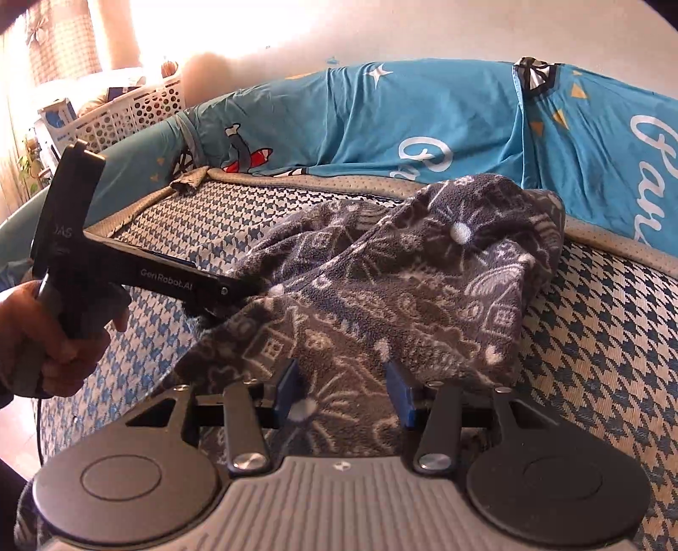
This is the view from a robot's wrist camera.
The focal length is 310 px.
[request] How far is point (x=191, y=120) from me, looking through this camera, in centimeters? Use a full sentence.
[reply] The distance from the camera to point (x=191, y=120) is 61.1 centimeters.
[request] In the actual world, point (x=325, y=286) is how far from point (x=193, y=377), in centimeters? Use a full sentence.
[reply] The distance from point (x=325, y=286) to point (x=193, y=377) is 9.9 centimeters.
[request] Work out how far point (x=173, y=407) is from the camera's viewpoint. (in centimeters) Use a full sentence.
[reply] Looking through the camera, point (x=173, y=407) is about 7.6 centimeters away.
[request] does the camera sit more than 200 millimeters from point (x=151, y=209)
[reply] yep
